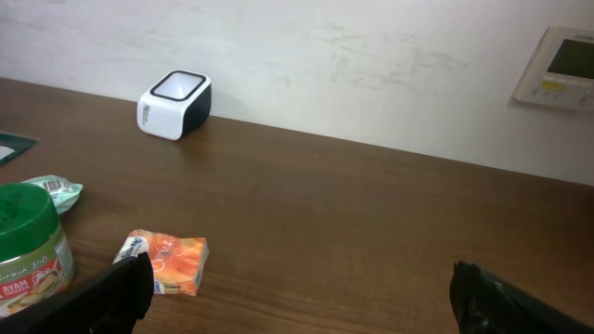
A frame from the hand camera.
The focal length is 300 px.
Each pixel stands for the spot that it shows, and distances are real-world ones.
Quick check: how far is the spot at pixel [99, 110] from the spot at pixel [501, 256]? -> Around 710mm, point to point.
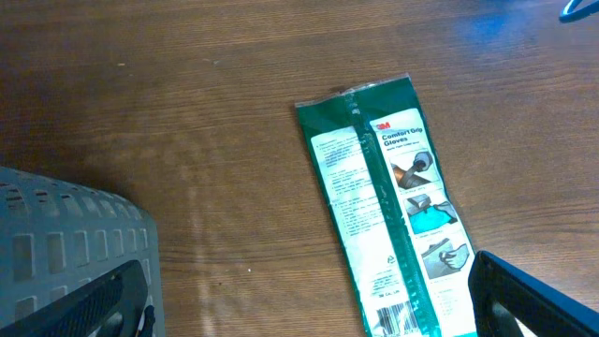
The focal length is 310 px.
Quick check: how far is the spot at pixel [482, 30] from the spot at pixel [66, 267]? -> Around 474mm, point to point.
